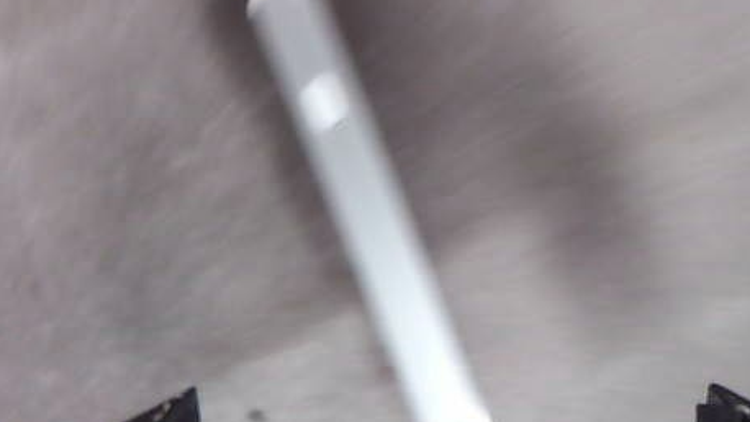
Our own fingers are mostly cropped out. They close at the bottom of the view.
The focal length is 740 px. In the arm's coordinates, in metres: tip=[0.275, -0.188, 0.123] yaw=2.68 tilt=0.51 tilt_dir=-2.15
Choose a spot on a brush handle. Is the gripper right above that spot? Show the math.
Brush handle: at (431, 375)
Where the gripper would land: (432, 394)
Offset right in the picture ≈ -0.001 m
Offset up in the picture ≈ 0.006 m
Picture right, in the arm's axes = (cos(yaw), sin(yaw)) = (cos(2.68), sin(2.68)) = (-0.895, 0.445)
Picture up, in the arm's axes = (-sin(yaw), cos(yaw)) = (-0.445, -0.895)
Move = offset right * picture right + offset up * picture up = -0.001 * (-0.895, 0.445) + 0.006 * (-0.445, -0.895) = (-0.002, -0.006) m
Goal = tip + move = (0.275, -0.188) + (-0.002, -0.006) = (0.273, -0.194) m
Length of the move = sqrt((-0.002)^2 + (-0.006)^2) = 0.006 m
Lined up (within 0.02 m)? 0.006 < 0.02, so yes
